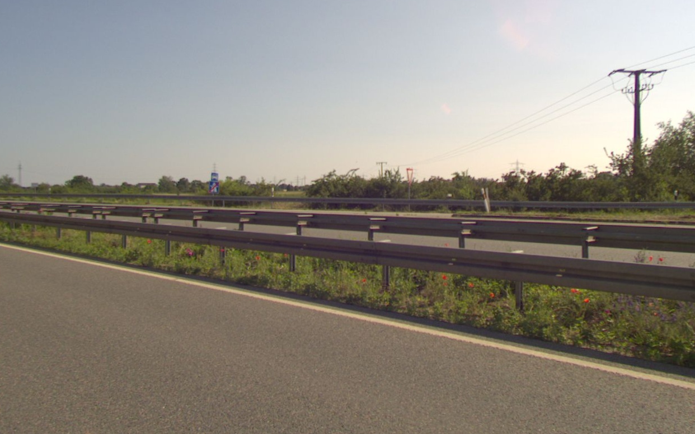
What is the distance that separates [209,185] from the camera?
4106cm

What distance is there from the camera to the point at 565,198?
33748 millimetres

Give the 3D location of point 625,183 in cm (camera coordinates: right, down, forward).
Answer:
(1659, -194, 3261)

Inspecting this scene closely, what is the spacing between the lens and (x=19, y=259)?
441 inches

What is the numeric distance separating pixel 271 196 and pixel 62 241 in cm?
2303

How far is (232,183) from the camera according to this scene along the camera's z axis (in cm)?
4643

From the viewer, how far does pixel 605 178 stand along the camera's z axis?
112 ft

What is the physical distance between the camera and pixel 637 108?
4885cm

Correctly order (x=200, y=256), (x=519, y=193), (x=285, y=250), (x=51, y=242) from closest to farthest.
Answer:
(x=285, y=250), (x=200, y=256), (x=51, y=242), (x=519, y=193)

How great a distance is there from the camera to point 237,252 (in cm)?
1100

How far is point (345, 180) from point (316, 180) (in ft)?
7.42

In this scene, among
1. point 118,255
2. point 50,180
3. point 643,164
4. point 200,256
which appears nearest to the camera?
point 200,256

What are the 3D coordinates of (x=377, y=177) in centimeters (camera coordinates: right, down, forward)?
(205, -265, 3736)

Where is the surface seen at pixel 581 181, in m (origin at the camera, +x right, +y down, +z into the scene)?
(14.48, -2.13, 33.93)

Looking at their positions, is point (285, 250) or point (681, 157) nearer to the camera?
point (285, 250)

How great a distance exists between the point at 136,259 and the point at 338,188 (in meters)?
27.5

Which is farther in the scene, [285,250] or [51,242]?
[51,242]

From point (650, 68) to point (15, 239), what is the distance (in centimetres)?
5125

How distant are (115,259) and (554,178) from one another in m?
29.7

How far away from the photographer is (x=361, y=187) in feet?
124

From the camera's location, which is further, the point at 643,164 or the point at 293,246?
the point at 643,164

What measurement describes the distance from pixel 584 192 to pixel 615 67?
21.7 meters

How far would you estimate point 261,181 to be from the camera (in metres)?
42.6
